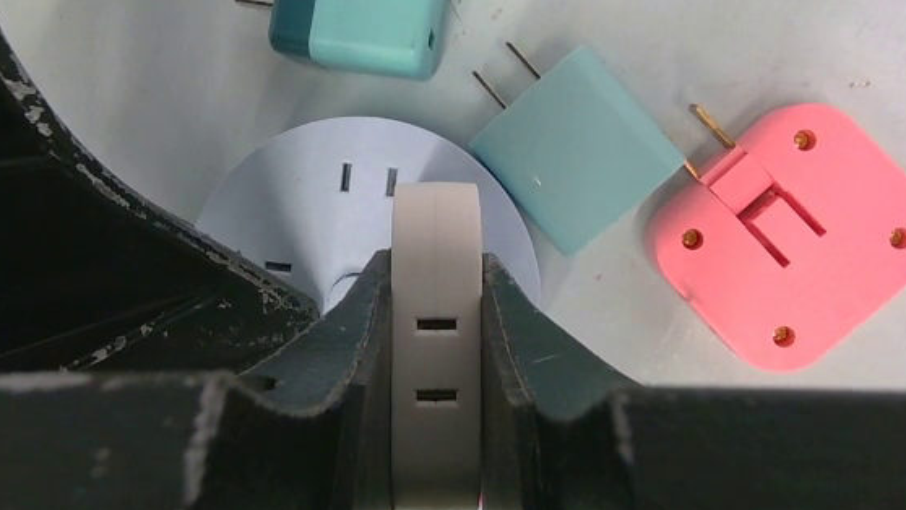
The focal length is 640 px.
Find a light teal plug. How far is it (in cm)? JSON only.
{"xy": [575, 151], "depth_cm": 16.8}
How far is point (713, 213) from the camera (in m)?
0.175
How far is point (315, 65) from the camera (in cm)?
20.2
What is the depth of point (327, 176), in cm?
17.0
